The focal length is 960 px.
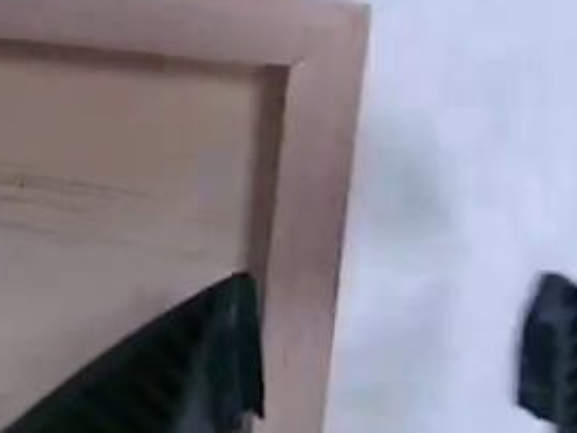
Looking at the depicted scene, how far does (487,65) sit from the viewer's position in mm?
145

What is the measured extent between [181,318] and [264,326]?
0.03 meters

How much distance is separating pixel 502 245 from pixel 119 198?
6.0cm

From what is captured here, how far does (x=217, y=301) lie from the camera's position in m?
0.12

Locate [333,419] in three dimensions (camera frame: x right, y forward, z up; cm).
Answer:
(0.7, 15.5, -3.2)

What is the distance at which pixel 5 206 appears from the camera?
5.72 inches

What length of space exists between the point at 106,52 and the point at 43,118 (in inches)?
0.53

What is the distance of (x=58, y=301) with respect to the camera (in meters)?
0.15

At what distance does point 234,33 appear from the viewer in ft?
0.45

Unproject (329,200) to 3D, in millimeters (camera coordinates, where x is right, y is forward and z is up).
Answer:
(6, 141, 2)

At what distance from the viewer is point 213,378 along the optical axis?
11.6 centimetres

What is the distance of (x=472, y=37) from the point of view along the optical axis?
0.14 metres

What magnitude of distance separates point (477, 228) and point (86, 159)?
0.198 ft

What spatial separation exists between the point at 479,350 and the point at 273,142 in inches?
1.86

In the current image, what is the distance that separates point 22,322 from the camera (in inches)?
5.86

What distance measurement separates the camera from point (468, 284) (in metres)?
0.15

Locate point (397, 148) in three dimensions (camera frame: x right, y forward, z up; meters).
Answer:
(0.017, 0.147, 0.010)
